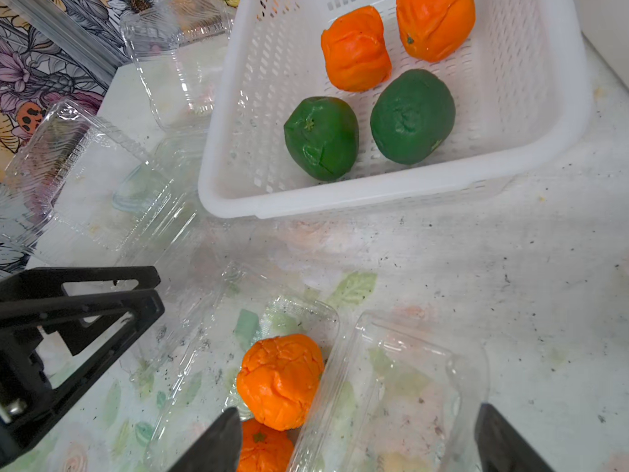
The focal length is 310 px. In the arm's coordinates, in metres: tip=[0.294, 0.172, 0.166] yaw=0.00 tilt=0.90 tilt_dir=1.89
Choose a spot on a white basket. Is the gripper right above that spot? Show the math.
White basket: at (515, 77)
Going straight down, the gripper lands at: (435, 392)
Error right in the picture ~ 0.085 m
Error up in the picture ~ 0.210 m
Picture right, in the arm's axes = (cos(yaw), sin(yaw)) = (cos(0.00), sin(0.00)) = (1.000, 0.000)
Picture up, in the arm's axes = (-sin(yaw), cos(yaw)) = (0.000, 1.000)
Move = error right * picture right + error up * picture up = 0.085 * (1.000, 0.000) + 0.210 * (0.000, 1.000) = (0.085, 0.210) m
Target = tip + move = (0.294, 0.172) + (0.085, 0.210) = (0.379, 0.382) m
Distance to move = sqrt(0.085**2 + 0.210**2) = 0.227 m
Lined up (within 0.02 m)? 0.227 >= 0.02, so no
